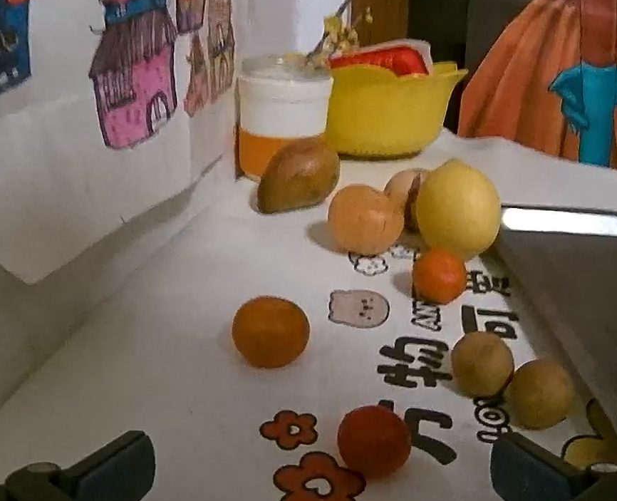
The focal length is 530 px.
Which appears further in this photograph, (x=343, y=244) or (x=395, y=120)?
(x=395, y=120)

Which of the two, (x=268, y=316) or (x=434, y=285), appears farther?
(x=434, y=285)

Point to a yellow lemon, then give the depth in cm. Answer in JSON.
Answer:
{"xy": [459, 217], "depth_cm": 31.7}

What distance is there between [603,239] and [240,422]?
13.17 inches

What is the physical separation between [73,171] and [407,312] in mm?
182

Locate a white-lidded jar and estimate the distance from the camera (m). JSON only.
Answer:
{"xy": [282, 107], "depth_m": 0.437}

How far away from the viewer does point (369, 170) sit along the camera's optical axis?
52.2cm

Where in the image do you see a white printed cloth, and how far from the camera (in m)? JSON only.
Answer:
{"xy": [189, 406], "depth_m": 0.199}

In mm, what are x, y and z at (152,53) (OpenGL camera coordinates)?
(-89, 114, -278)

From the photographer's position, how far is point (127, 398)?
0.201 meters

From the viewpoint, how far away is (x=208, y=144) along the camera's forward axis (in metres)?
0.389

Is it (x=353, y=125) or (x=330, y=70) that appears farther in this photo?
(x=353, y=125)

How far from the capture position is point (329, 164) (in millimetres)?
404

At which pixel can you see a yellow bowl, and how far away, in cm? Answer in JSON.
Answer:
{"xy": [389, 114], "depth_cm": 50.5}

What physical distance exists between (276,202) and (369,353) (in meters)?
0.183

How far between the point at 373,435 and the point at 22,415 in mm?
139

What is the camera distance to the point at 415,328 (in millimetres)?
260

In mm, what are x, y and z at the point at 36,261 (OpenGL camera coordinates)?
(-107, -2, -190)

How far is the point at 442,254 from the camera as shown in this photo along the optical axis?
0.926ft

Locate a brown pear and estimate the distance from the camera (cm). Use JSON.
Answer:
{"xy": [298, 174], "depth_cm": 39.0}

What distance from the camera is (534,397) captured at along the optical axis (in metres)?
0.186

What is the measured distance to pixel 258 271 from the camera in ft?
1.025

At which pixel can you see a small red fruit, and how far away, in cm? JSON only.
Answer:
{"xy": [375, 442], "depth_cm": 16.5}
